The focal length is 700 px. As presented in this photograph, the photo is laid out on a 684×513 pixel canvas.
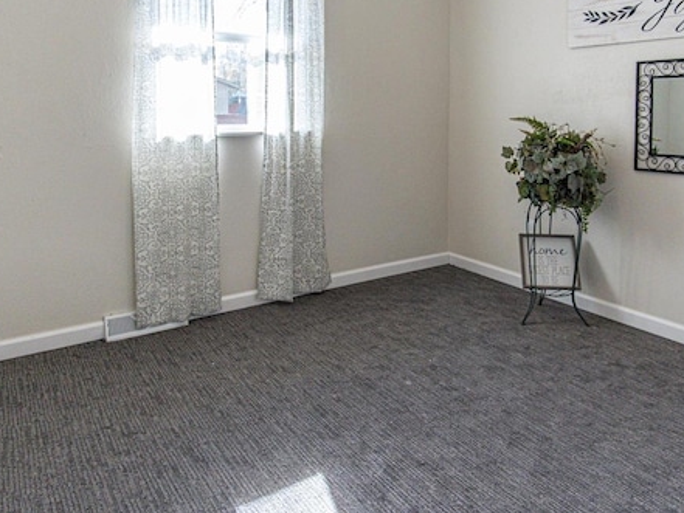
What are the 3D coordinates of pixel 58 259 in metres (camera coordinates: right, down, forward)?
(-1.43, 0.02, 3.70)

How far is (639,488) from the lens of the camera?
7.39 feet

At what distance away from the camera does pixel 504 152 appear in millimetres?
4006

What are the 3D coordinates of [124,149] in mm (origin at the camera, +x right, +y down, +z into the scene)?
(-1135, -561, 3814)

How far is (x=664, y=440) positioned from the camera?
2560 millimetres

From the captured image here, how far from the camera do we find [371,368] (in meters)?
3.37

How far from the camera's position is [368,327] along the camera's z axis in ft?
13.0

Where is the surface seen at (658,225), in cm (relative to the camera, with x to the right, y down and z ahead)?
(169, -17, 362)

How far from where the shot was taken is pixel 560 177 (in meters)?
3.64

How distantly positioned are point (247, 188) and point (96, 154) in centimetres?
89

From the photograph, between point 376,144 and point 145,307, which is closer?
point 145,307

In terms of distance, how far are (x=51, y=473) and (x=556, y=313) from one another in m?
2.80

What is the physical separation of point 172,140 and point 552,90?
226cm

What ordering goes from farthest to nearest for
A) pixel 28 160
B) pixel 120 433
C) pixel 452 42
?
pixel 452 42, pixel 28 160, pixel 120 433

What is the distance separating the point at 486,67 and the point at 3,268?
3193 millimetres

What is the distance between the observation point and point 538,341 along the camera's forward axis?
3.65 m

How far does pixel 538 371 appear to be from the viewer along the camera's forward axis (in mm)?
3267

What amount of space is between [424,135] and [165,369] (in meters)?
2.59

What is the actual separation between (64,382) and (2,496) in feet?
3.22

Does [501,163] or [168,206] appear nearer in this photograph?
[168,206]

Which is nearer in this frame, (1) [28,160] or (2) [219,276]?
(1) [28,160]

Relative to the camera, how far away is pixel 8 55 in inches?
136

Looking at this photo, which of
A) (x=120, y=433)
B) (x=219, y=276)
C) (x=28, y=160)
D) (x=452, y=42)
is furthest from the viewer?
(x=452, y=42)
